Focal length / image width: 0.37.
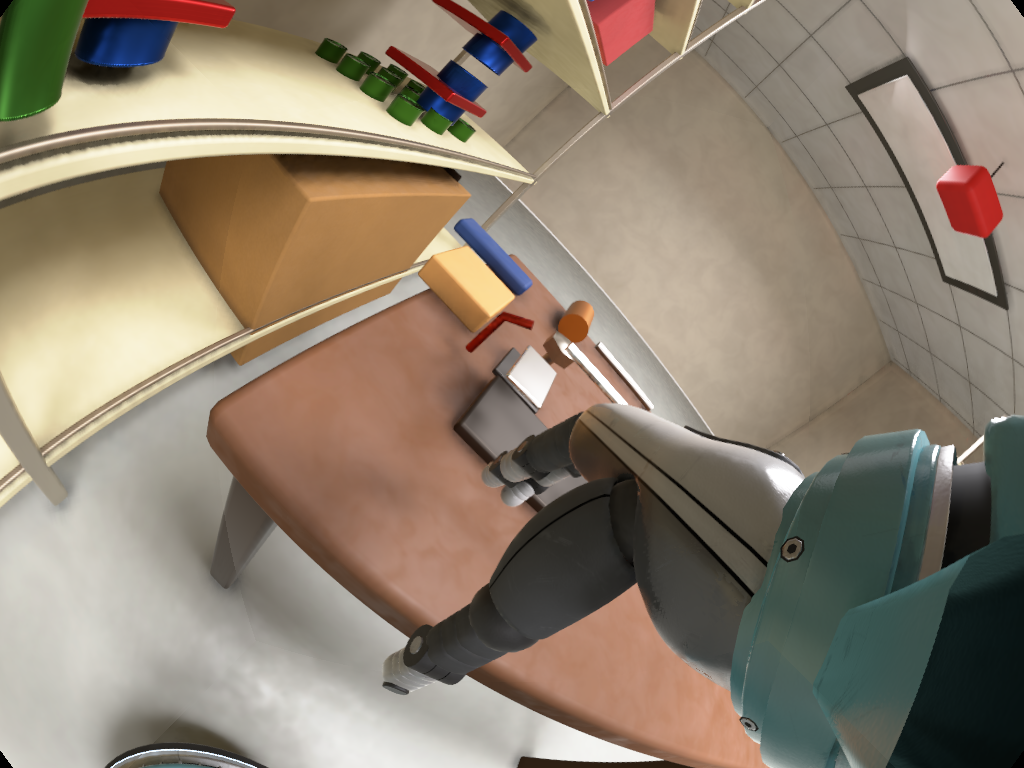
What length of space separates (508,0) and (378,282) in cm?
106.1

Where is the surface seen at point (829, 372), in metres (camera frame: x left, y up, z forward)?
(-4.738, 0.172, 4.276)

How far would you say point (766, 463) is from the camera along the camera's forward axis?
61 millimetres

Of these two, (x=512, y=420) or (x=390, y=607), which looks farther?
(x=512, y=420)

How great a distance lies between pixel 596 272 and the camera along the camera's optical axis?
15.916ft

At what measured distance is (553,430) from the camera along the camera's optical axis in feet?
0.51

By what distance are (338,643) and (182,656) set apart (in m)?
0.38

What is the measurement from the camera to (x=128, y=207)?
59.2 centimetres

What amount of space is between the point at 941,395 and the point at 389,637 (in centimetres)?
595.1

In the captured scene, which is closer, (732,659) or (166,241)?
(732,659)

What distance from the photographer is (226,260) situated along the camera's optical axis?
0.70 meters

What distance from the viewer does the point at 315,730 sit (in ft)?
1.66

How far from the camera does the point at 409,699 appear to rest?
2.317ft

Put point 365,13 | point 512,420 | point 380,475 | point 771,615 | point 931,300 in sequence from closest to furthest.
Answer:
point 771,615, point 380,475, point 512,420, point 365,13, point 931,300

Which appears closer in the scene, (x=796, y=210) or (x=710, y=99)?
(x=710, y=99)

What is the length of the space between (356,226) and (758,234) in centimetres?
498.0

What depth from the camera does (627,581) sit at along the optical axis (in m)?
0.08

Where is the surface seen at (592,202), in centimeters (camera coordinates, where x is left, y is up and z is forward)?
(-104.1, 234.7, 445.2)

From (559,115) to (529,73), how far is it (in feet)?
3.85

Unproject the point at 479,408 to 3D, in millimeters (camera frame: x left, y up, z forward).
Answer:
(30, -23, 348)

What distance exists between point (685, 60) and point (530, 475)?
5548 millimetres

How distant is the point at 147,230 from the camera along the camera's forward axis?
2.071ft

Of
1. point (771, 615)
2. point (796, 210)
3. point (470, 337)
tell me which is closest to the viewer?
point (771, 615)
